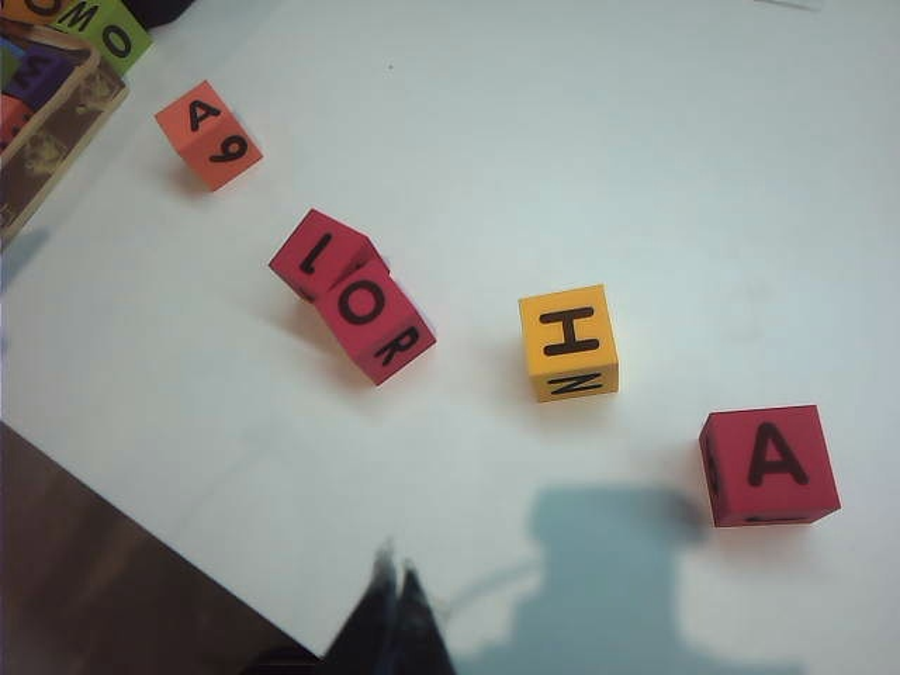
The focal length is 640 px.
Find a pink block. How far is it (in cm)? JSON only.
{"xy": [373, 319], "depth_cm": 39.1}
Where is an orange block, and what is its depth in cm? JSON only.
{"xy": [198, 123], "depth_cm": 49.4}
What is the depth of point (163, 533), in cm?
41.9
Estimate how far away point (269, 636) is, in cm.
112.2
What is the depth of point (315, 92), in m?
0.551
